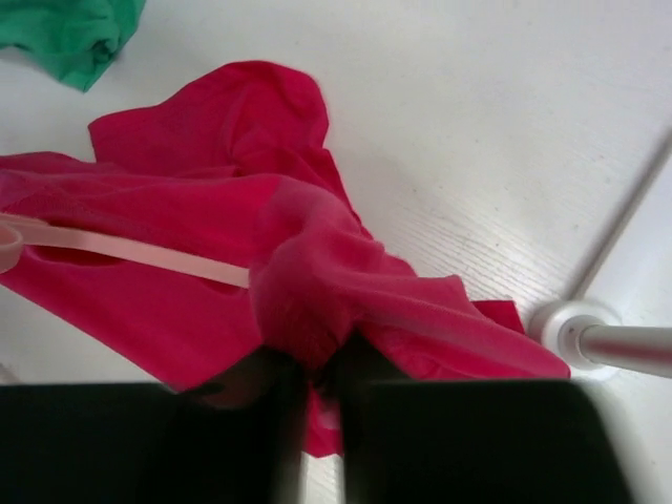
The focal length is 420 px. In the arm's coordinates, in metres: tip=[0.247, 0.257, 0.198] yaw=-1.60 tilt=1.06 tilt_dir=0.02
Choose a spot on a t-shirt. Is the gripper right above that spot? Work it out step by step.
T-shirt: at (315, 284)
Spot straight below the gripper: (323, 308)
Offset right in the picture ≈ 0.003 m
Offset up in the picture ≈ 0.005 m
Picture right, in the arm's axes = (cos(yaw), sin(yaw)) = (cos(-1.60), sin(-1.60)) = (-0.029, -1.000)
Picture up, in the arm's axes = (-sin(yaw), cos(yaw)) = (1.000, -0.029)
Move = offset right × picture right + offset up × picture up = 0.003 × (-0.029, -1.000) + 0.005 × (1.000, -0.029) = (0.005, -0.003) m
Target = tip + move = (0.247, 0.257) + (0.005, -0.003) = (0.252, 0.254) m
Length of the move = √(0.005² + (-0.003)²) = 0.006 m
Lined up (within 0.02 m)? 0.006 < 0.02, so yes
